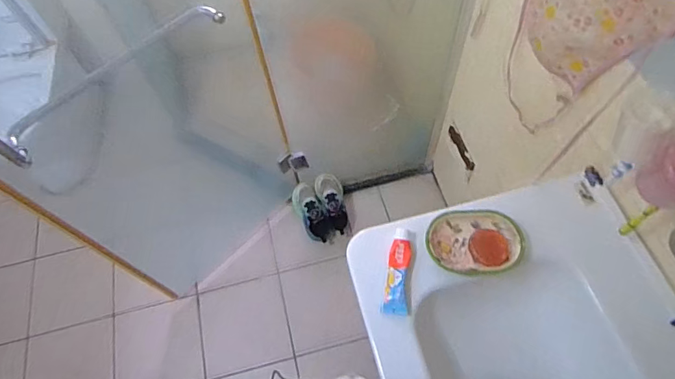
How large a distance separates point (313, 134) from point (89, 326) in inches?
45.04

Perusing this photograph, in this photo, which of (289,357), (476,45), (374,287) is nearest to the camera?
(374,287)

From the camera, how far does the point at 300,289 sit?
62.75 inches

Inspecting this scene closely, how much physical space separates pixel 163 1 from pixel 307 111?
80.1 cm

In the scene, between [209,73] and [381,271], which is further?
[209,73]

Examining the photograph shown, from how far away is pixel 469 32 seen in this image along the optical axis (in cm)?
113.7

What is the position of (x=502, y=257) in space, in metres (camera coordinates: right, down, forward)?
(0.265, 0.109, 0.697)

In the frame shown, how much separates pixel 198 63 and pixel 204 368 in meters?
1.31

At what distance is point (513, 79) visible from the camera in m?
0.97

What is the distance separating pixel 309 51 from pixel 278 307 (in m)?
0.99

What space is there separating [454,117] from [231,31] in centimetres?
115.7

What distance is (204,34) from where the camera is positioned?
6.440 ft

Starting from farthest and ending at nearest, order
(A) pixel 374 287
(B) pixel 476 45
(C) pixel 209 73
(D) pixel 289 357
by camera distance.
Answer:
1. (C) pixel 209 73
2. (D) pixel 289 357
3. (B) pixel 476 45
4. (A) pixel 374 287

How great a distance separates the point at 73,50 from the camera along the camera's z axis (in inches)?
72.07

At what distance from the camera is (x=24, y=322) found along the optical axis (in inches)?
66.65

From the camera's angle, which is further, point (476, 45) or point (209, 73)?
point (209, 73)

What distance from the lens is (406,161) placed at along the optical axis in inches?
69.78

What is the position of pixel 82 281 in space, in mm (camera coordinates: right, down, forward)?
(-1015, 368, 1720)

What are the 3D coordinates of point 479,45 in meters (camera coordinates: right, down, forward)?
(0.367, -0.372, 1.113)

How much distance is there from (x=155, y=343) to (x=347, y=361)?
699 mm

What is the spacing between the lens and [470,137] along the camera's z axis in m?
1.35

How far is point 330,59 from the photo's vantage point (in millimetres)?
1707

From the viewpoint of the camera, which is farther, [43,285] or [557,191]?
[43,285]
